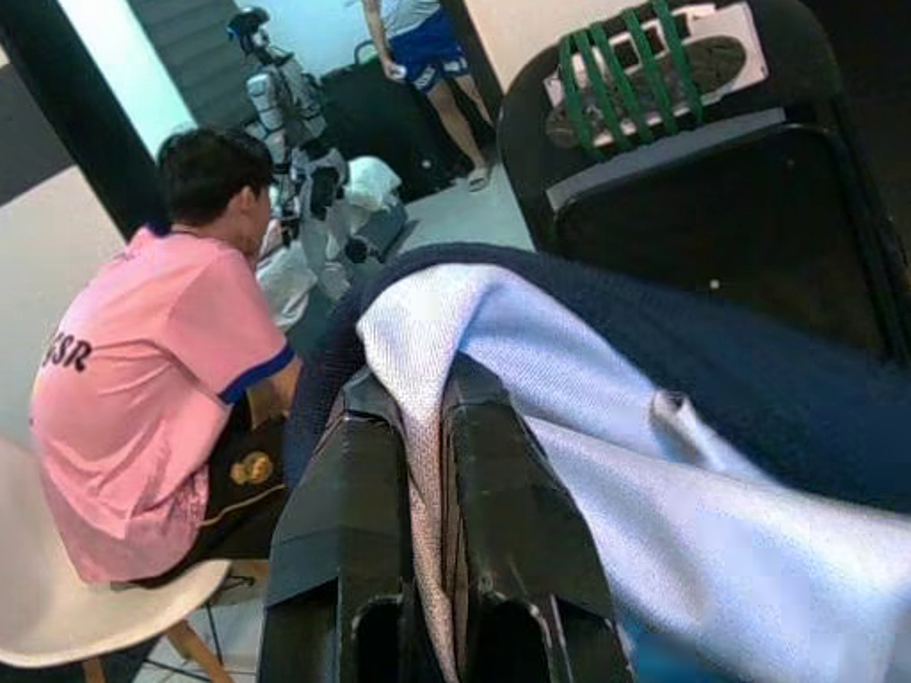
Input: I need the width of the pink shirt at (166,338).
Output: 10.6 inches or so.
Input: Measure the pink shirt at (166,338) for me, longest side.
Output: That's around 19.1 inches.
